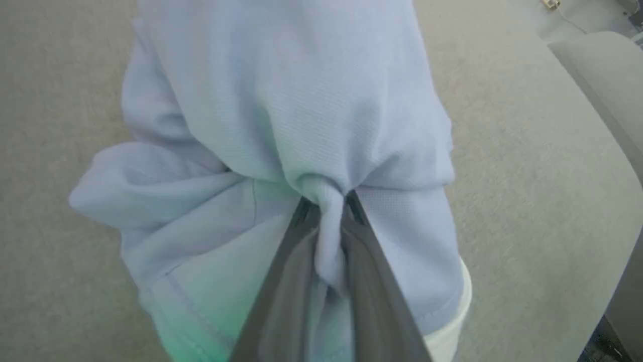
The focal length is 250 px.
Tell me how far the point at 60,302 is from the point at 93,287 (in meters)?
0.014

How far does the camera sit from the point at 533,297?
0.192 metres

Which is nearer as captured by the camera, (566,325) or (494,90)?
(566,325)

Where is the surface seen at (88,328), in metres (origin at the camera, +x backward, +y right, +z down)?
(-0.104, -0.106, 0.072)

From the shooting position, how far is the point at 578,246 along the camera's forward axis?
234 millimetres

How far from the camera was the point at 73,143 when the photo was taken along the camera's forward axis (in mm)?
130

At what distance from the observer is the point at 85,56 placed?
0.153m

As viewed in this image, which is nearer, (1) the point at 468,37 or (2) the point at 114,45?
(2) the point at 114,45

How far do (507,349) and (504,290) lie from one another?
40 millimetres

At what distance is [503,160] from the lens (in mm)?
246

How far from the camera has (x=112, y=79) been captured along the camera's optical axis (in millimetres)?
152

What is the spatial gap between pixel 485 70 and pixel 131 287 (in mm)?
401

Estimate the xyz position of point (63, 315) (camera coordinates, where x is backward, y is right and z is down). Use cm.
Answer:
(-10.2, -11.7, 6.6)

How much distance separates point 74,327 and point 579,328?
365mm

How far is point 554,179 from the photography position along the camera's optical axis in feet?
0.854

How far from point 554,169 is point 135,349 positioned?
1.296 feet

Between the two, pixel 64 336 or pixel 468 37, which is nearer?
pixel 64 336

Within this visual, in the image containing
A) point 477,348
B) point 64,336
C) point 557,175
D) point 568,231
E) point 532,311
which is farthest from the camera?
point 557,175

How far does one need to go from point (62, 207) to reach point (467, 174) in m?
0.284

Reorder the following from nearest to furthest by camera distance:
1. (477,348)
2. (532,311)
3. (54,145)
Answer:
(54,145)
(477,348)
(532,311)

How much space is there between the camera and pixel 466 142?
0.774ft

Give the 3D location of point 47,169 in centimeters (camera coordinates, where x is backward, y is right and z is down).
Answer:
(-12.1, -14.4, 0.0)

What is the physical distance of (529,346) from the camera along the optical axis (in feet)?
0.576
